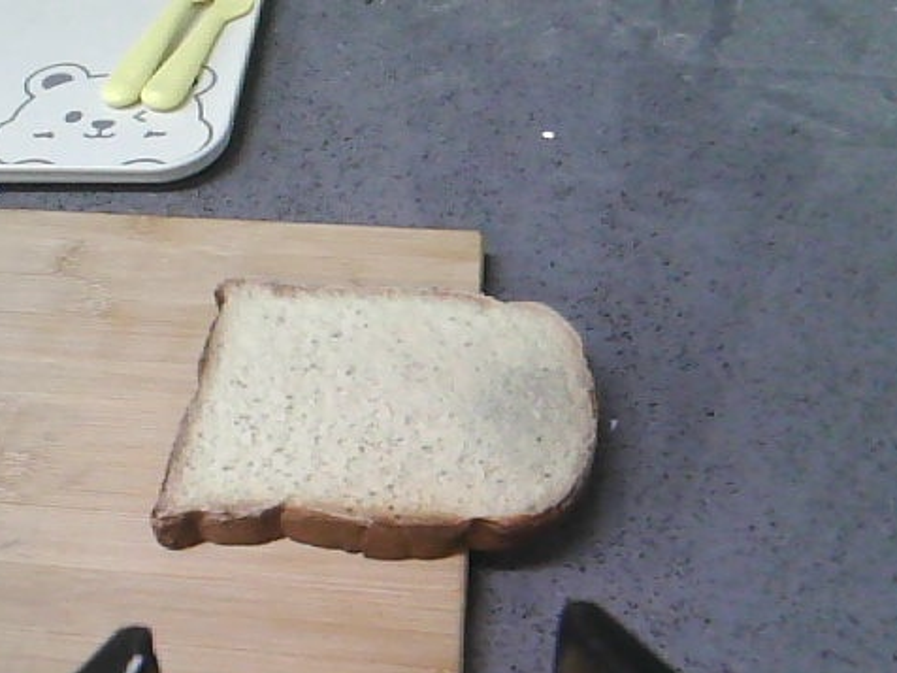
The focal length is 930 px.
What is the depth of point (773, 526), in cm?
31.3
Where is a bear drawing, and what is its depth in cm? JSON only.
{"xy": [98, 114], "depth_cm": 48.3}
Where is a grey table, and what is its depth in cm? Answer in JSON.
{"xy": [730, 283], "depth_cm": 38.7}
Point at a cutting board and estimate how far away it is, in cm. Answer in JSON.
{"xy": [34, 491], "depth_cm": 32.0}
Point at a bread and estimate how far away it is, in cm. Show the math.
Pixel: (381, 421)
Endpoints: (186, 414), (598, 433)
Span in the image = √((598 - 186)² + (433 - 414)²) = 412 px
Real span ≈ 13.7 cm
Depth = focal length × real span / span in the image = 930 × 13.7 / 412 = 30.9 cm
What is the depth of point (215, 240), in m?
0.40
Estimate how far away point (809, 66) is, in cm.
48.5
